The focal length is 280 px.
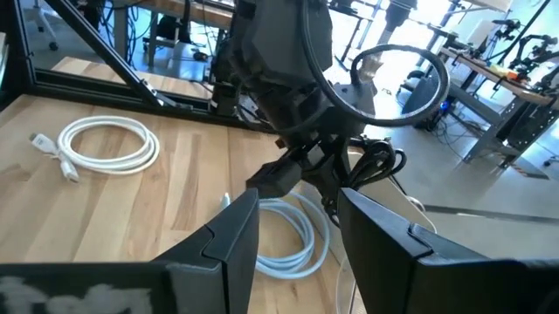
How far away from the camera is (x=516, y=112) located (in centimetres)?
283.3

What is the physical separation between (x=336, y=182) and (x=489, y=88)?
12.569 feet

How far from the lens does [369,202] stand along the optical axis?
9.3cm

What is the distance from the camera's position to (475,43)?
3.436 meters

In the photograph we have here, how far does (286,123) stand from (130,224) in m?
0.250

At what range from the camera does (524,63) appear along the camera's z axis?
10.162 ft

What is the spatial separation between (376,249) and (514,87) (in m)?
3.510

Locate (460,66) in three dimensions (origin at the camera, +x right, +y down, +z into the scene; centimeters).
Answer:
(229.6, -111.4, 354.4)

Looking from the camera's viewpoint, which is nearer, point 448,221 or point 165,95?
point 165,95

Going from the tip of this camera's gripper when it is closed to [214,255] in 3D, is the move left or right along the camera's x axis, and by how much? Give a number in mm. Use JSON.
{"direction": "left", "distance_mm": 24}

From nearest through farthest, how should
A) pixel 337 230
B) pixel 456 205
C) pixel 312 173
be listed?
pixel 312 173 < pixel 337 230 < pixel 456 205

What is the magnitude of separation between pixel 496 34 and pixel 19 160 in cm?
445.5

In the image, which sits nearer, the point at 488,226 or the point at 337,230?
the point at 337,230

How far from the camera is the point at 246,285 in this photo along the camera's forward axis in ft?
0.263

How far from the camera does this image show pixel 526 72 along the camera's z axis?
10.149ft

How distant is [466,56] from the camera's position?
3424 millimetres

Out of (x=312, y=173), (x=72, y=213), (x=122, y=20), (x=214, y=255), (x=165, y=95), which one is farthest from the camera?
(x=122, y=20)

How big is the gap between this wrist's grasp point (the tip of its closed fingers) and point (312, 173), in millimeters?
183

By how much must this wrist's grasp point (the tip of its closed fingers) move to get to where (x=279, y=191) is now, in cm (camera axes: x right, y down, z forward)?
(-0.9, 1.3, 13.9)

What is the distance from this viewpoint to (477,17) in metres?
3.386

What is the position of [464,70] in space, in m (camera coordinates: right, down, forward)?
(2.356, -1.077, 3.567)

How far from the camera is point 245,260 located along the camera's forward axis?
0.078 m

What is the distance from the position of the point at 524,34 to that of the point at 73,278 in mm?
4553

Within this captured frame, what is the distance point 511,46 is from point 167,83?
162.48 inches

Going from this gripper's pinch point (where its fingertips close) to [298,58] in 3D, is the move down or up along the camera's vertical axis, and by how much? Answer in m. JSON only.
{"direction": "up", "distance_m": 0.090}

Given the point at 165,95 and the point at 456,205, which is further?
the point at 456,205

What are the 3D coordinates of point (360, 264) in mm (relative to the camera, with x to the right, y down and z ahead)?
(27, 36, 93)
